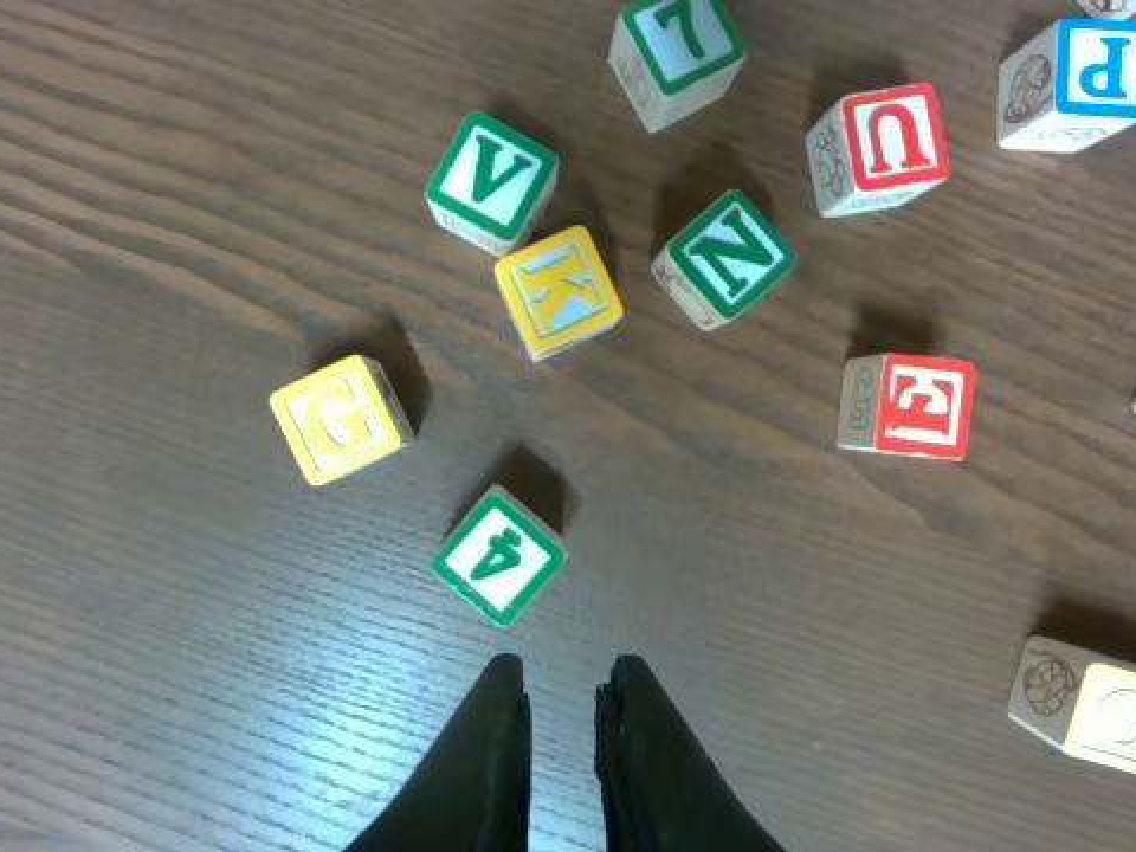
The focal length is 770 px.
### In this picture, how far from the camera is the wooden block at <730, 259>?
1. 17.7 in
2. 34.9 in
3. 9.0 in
3

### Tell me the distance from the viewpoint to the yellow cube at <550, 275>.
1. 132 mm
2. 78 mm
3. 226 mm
3

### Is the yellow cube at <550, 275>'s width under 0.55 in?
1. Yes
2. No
2

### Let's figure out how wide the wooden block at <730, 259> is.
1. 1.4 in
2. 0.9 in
1

